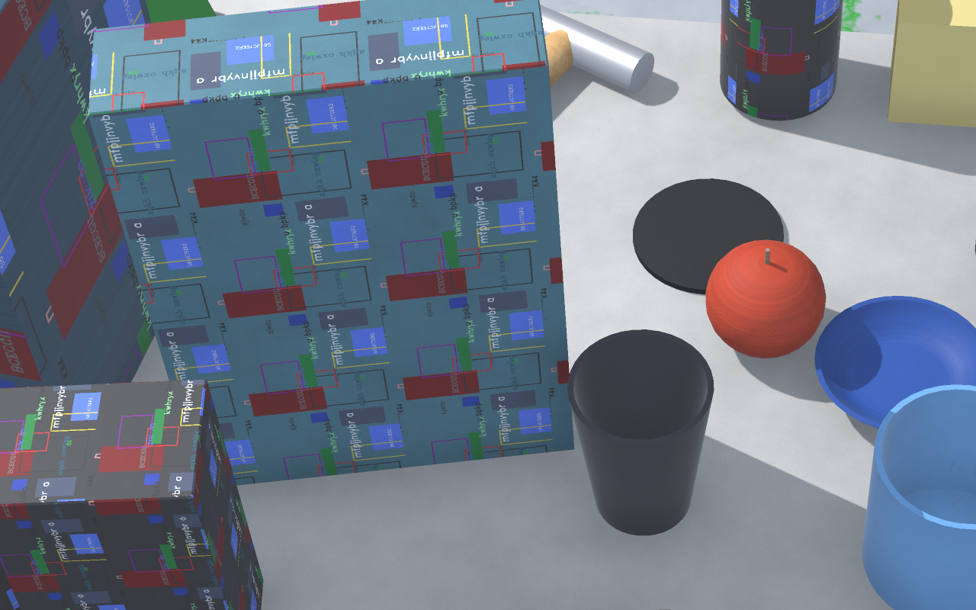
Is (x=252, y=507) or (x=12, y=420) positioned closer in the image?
(x=12, y=420)

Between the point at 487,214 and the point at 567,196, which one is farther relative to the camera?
the point at 567,196

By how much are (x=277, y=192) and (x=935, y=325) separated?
0.395 m

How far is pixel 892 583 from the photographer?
1013 mm

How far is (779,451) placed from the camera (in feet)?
3.592

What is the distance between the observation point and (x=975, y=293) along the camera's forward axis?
1.155 metres

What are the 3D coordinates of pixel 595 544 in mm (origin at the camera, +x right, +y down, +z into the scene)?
(55, 123, 1065)

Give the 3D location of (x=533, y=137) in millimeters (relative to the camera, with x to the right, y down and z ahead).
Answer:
(20, -75, 924)

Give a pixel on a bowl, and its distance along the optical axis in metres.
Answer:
(893, 354), 1.126 metres

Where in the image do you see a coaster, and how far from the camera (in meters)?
(700, 229), 1.195 meters

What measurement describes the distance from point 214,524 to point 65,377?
0.174 m

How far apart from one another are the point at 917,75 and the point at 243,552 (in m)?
0.496

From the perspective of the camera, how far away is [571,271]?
118.7 centimetres

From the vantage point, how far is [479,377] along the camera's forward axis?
3.447 ft

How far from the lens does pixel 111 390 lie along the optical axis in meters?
0.936

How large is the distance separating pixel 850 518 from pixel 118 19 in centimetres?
45.6

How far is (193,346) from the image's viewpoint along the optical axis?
39.95 inches

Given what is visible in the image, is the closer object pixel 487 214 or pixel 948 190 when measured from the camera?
pixel 487 214

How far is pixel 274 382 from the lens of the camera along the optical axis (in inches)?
40.98
